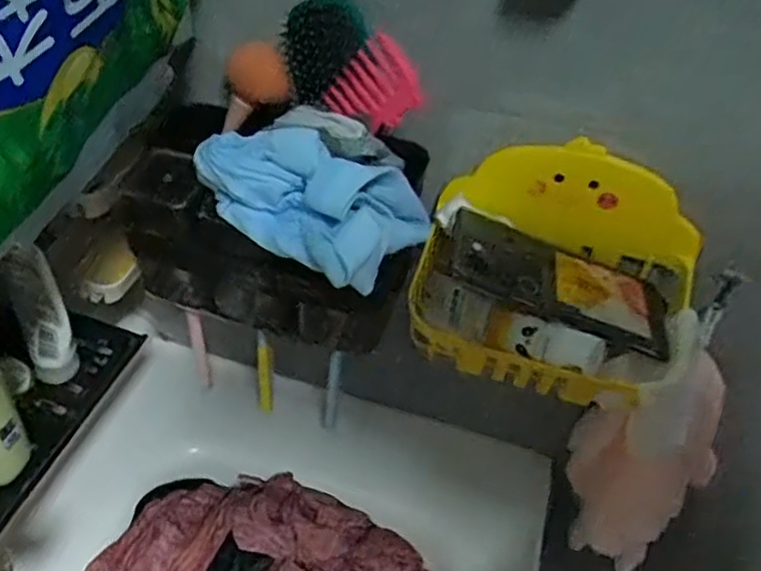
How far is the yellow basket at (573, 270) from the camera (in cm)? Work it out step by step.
Opposite edges: (413, 274), (695, 274)
Physical size ≈ 20.9 cm
Size in the image = 695 − 413 = 282 px
Focal length ≈ 680 px
Distance from the camera = focal length × physical size ÷ size in the image = 680 × 20.9 ÷ 282 = 50.4 cm
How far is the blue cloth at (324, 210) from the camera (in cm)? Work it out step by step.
Opposite edges: (202, 141), (405, 248)
Physical size ≈ 15.5 cm
Size in the image = √((405 − 202)² + (248 − 141)²) = 229 px
Distance from the camera = focal length × physical size ÷ size in the image = 680 × 15.5 ÷ 229 = 46.0 cm
